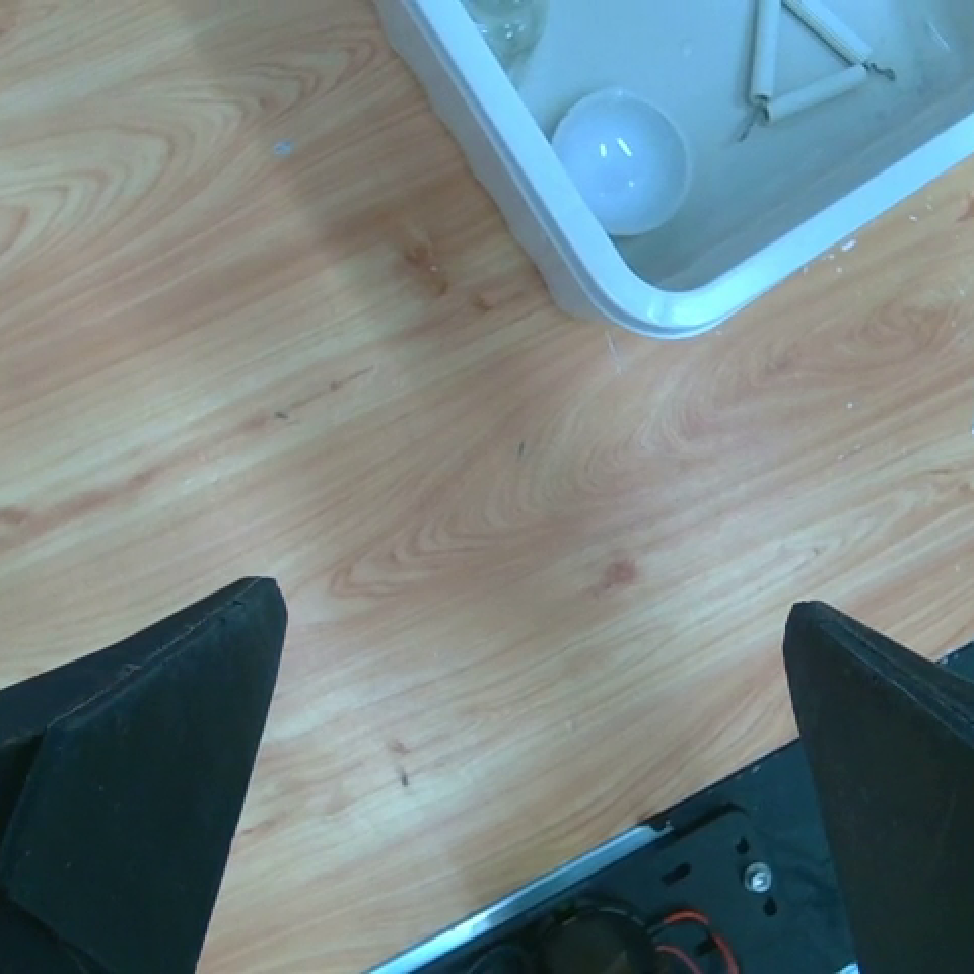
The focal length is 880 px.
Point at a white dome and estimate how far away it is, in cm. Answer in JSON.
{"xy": [625, 159], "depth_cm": 39.0}
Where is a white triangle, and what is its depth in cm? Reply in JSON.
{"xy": [814, 51], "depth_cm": 42.3}
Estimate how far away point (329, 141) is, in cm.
39.1
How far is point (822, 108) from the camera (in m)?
0.425
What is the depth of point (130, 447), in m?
0.382
